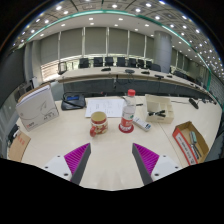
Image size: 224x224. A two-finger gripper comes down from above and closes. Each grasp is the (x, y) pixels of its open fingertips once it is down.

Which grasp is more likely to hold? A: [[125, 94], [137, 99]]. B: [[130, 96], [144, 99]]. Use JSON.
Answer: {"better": "A", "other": "finger_hits_object"}

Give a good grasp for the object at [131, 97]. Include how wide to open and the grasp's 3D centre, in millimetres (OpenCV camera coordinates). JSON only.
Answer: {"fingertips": [[123, 96], [138, 98]], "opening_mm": 65, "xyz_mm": [79, -60, 369]}

